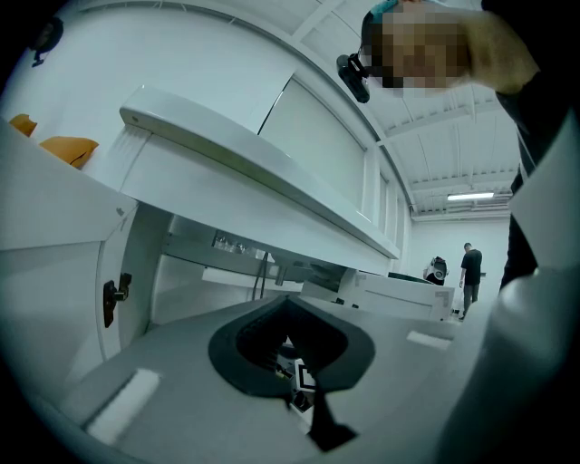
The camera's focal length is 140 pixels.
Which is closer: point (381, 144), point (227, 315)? point (227, 315)
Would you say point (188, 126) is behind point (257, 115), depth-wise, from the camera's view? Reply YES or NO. NO
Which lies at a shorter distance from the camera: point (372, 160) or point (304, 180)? point (304, 180)
